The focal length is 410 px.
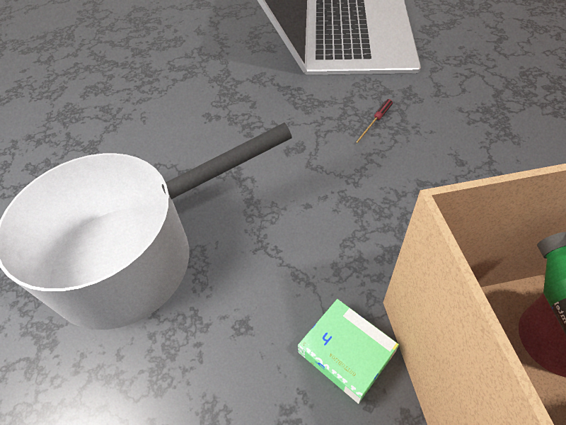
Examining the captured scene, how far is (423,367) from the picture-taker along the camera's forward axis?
0.410 meters

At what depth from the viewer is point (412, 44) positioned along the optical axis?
0.832m

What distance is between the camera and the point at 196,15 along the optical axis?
978mm

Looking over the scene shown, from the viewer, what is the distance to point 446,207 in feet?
1.160

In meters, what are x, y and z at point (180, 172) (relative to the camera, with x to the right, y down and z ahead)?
(-0.169, -0.066, 0.670)

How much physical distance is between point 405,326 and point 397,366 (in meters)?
0.057

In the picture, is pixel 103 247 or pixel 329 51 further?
pixel 329 51

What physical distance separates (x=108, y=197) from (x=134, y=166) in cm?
8.8

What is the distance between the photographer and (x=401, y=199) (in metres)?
0.611

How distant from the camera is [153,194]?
0.583m

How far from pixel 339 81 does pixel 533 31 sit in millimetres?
442

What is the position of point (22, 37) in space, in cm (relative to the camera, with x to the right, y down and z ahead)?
(-61.6, -41.2, 96.2)

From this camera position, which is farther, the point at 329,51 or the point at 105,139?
the point at 329,51

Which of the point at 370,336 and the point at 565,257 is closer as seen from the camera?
the point at 565,257

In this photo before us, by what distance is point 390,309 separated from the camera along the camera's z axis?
19.15 inches

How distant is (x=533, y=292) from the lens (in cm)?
50.8

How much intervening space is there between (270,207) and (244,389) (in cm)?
26.1
